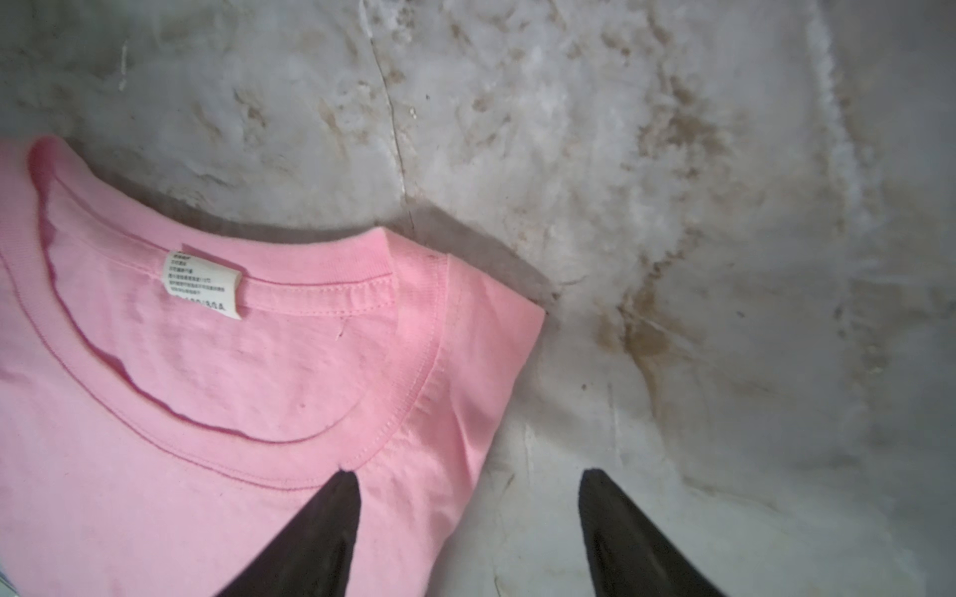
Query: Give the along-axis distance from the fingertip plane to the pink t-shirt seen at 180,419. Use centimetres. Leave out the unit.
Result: 4.3
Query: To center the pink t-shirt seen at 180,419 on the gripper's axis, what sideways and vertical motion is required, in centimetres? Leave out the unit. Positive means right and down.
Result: [-12.6, 2.1]
